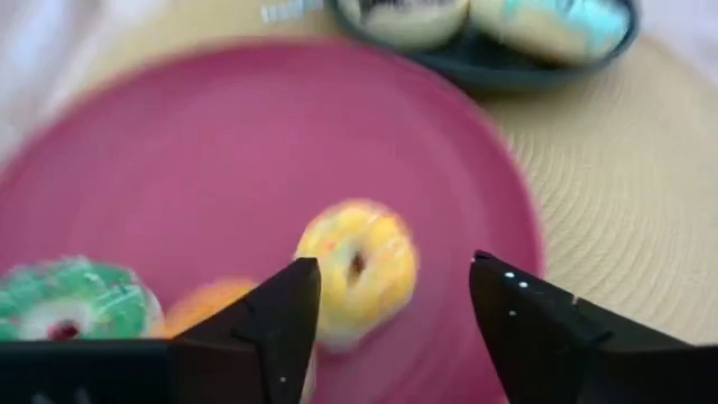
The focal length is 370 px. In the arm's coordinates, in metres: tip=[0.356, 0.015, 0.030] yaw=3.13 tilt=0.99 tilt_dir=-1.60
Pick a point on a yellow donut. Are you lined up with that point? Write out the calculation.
Yellow donut: at (353, 269)
Where the gripper would land if it went straight down: (393, 280)
Error right in the image ≈ -0.013 m
Error up in the image ≈ 0.005 m
Image right, in the arm's axes = (cos(yaw), sin(yaw)) = (cos(3.13), sin(3.13)) = (-1.000, 0.012)
Image up, in the arm's axes = (-sin(yaw), cos(yaw)) = (-0.012, -1.000)
Move = error right × image right + error up × image up = -0.013 × (-1.000, 0.012) + 0.005 × (-0.012, -1.000) = (0.013, -0.005) m
Goal = tip + move = (0.356, 0.015) + (0.013, -0.005) = (0.369, 0.010) m
Distance to move = √(0.013² + (-0.005)²) = 0.014 m
Lined up (within 0.02 m)? 0.014 < 0.02, so yes
